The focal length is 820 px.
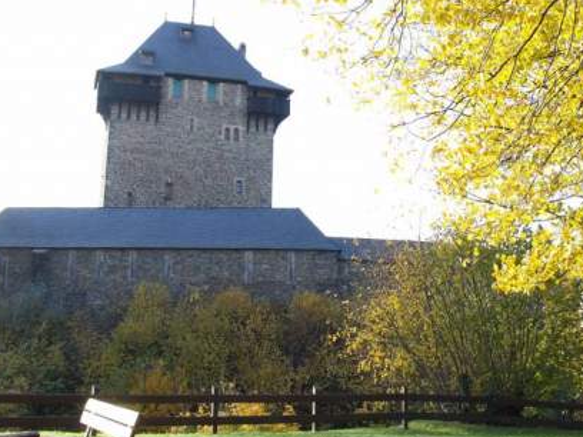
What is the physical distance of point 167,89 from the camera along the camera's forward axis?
4454 centimetres

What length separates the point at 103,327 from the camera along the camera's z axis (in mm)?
31384

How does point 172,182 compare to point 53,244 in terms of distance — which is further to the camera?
point 172,182

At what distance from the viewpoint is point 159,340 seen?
28415mm

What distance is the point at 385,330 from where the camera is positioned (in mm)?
17999

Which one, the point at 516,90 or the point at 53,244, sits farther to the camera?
the point at 53,244

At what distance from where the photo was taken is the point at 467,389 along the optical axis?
16891mm

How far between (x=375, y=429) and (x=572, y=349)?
486cm

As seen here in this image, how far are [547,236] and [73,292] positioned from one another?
2831 cm

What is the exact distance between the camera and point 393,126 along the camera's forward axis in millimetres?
6616

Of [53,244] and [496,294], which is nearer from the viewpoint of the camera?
[496,294]

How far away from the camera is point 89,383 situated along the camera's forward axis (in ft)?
89.4

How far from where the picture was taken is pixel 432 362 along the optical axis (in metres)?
17.5

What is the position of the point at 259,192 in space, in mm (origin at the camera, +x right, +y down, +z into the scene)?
(-1747, -1451, 45107)

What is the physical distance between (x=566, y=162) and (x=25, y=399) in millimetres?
9208

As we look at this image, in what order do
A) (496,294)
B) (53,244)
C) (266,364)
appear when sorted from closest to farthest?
(496,294) < (266,364) < (53,244)

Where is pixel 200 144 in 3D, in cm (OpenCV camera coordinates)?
(-488, -398, 4459)

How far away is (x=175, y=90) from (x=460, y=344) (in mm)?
30880

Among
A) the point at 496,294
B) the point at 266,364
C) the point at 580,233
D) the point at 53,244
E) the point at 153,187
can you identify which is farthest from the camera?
the point at 153,187

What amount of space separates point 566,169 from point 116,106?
38966 mm

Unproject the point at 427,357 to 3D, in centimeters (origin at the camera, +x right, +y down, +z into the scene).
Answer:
(292, 298, 1753)

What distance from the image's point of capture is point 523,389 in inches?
663

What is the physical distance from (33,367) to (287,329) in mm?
8460
